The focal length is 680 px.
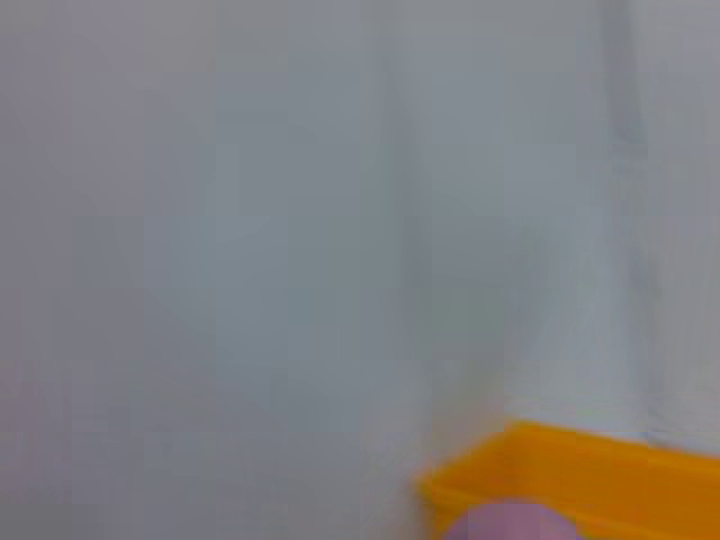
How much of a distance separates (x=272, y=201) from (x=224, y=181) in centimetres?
3.8

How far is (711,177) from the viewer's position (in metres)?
0.687

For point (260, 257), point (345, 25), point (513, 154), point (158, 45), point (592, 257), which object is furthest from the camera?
point (592, 257)

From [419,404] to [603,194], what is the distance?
369 mm

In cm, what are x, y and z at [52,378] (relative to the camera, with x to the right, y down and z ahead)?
(-13.2, 4.7, 30.4)

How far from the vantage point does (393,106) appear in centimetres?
50.9

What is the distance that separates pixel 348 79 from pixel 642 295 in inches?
17.82

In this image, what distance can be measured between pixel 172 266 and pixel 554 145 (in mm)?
518

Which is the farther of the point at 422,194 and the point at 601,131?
the point at 601,131

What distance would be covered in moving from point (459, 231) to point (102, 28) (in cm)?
34.1

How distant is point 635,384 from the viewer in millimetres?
775

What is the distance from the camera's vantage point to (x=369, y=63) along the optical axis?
488mm

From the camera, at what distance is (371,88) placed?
49.0 cm

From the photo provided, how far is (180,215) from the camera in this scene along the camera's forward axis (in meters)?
0.354

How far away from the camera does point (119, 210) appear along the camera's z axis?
12.86 inches

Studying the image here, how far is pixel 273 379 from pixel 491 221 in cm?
30.6

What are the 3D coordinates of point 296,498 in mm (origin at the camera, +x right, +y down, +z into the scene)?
(-34, 137, 418)

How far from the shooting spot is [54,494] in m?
0.304

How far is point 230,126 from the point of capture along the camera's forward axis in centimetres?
38.5

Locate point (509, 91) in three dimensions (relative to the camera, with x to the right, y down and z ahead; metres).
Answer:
(0.151, -0.174, 0.662)

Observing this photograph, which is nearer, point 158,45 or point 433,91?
point 158,45

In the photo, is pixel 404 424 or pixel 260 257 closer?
pixel 260 257

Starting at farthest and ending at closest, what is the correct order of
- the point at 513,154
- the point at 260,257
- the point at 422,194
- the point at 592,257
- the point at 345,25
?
the point at 592,257 > the point at 513,154 > the point at 422,194 > the point at 345,25 > the point at 260,257
